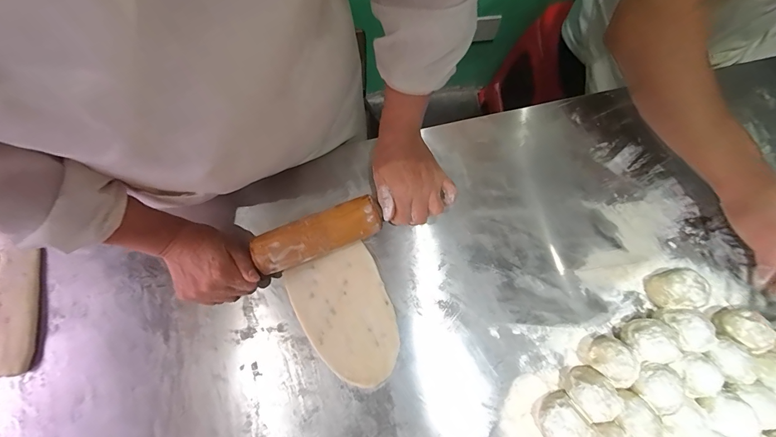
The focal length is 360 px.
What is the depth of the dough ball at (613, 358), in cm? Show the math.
Edge pixels: (591, 341), (636, 380)
Actual span ≈ 7.2 cm
Span in the image = √((636 - 591)² + (380 - 341)²) = 60 px
Depth = focal length · actual span / span in the image = 360 · 7.2 / 60 = 43.2 cm
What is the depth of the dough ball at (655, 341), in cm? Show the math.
Edge pixels: (620, 338), (678, 338)
Actual span ≈ 7.0 cm
Span in the image = 678 - 620 = 58 px
Depth = focal length · actual span / span in the image = 360 · 7.0 / 58 = 43.4 cm
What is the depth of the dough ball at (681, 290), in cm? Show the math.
Edge pixels: (643, 287), (710, 287)
Actual span ≈ 8.6 cm
Span in the image = 710 - 643 = 67 px
Depth = focal length · actual span / span in the image = 360 · 8.6 / 67 = 46.2 cm
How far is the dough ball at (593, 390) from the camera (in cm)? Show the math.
Edge pixels: (572, 368), (613, 419)
Actual span ≈ 7.9 cm
Span in the image = √((613 - 572)² + (419 - 368)²) = 65 px
Depth = focal length · actual span / span in the image = 360 · 7.9 / 65 = 43.8 cm
